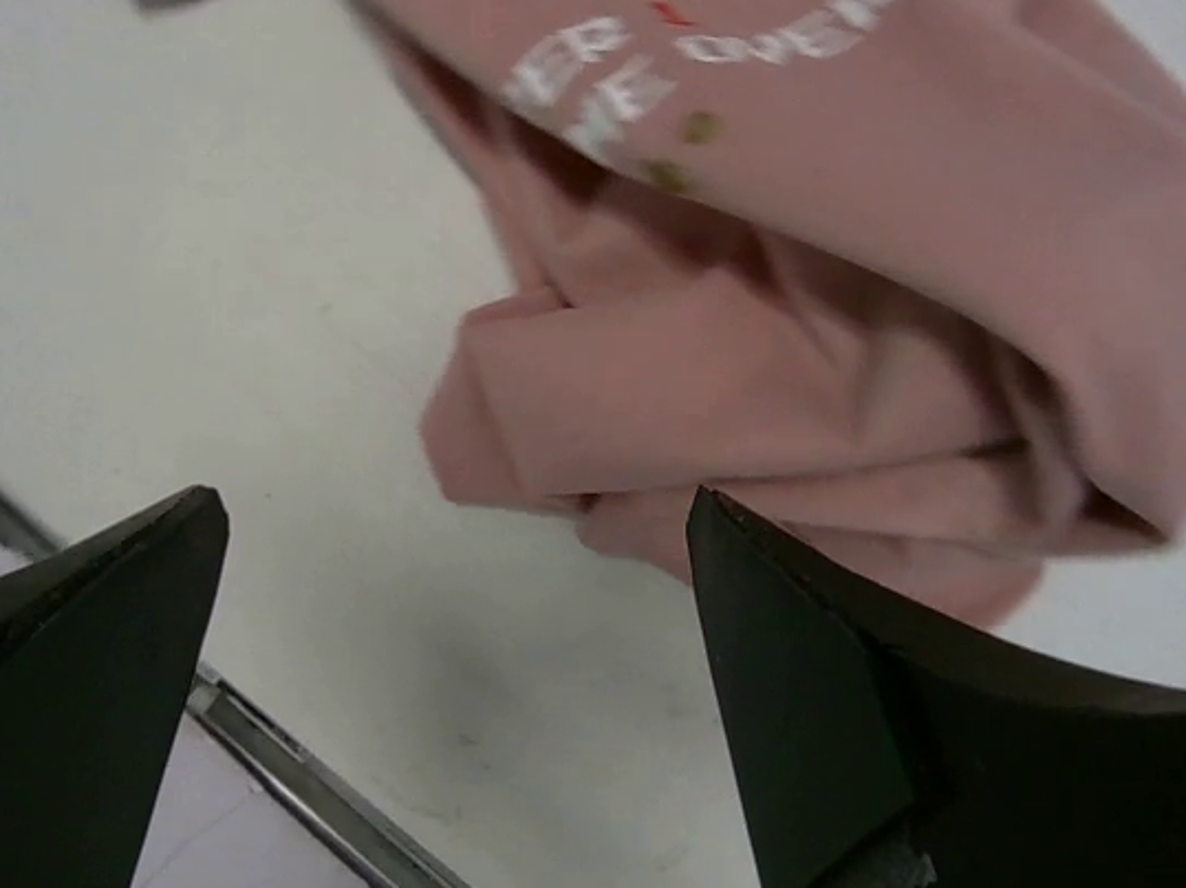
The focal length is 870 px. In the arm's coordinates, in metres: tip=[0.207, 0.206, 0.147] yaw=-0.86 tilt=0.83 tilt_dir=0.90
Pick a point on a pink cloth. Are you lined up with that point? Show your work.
Pink cloth: at (836, 181)
Where the gripper would land, going straight down: (538, 445)
Error right in the picture ~ 0.069 m
Error up in the picture ~ 0.062 m
Picture right, in the arm's axes = (cos(yaw), sin(yaw)) = (cos(-0.86), sin(-0.86)) = (0.652, -0.758)
Picture up, in the arm's axes = (-sin(yaw), cos(yaw)) = (0.758, 0.652)
Move = error right * picture right + error up * picture up = 0.069 * (0.652, -0.758) + 0.062 * (0.758, 0.652) = (0.092, -0.012) m
Goal = tip + move = (0.207, 0.206) + (0.092, -0.012) = (0.299, 0.194) m
Length of the move = sqrt(0.092**2 + (-0.012)**2) = 0.093 m
Lined up (within 0.02 m)? 0.093 >= 0.02, so no
